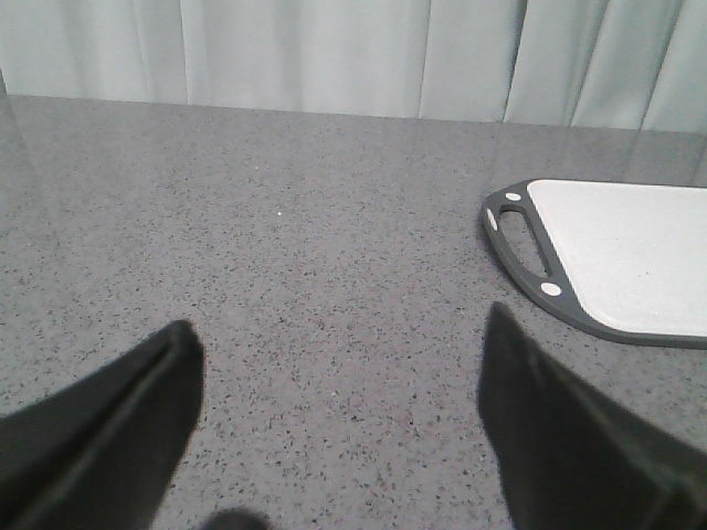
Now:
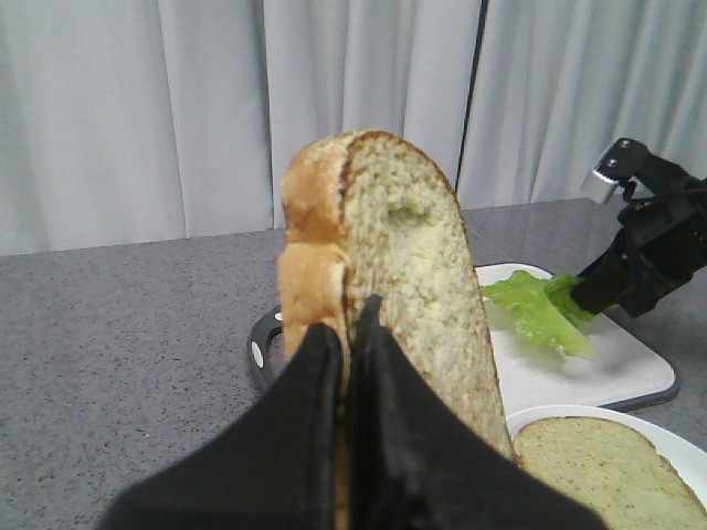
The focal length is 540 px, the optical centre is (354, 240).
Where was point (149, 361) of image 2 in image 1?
[389, 209]
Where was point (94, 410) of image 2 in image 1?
[345, 235]
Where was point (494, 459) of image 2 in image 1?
on the gripper
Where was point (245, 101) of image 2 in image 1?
out of view
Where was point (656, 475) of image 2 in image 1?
out of view
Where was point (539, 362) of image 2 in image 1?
out of view
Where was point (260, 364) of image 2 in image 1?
[495, 229]
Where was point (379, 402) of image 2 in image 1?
on the gripper
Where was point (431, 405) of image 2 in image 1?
on the gripper
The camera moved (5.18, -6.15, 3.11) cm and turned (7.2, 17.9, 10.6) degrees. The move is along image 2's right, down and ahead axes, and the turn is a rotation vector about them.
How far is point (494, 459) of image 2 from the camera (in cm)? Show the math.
Match in image 1: it moves with the camera, so can't triangulate
Depth by eye ≈ 7.1 cm
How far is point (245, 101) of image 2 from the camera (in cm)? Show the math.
Match in image 1: out of view, so can't triangulate
Depth by eye ≈ 67.0 cm
